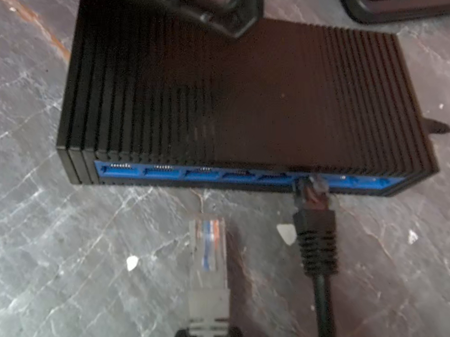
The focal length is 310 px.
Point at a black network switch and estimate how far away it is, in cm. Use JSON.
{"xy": [243, 96], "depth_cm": 11.6}
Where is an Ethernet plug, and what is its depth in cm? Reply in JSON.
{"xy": [207, 252], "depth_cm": 9.5}
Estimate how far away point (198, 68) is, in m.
0.117
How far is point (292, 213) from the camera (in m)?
0.132
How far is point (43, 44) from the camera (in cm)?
13.9
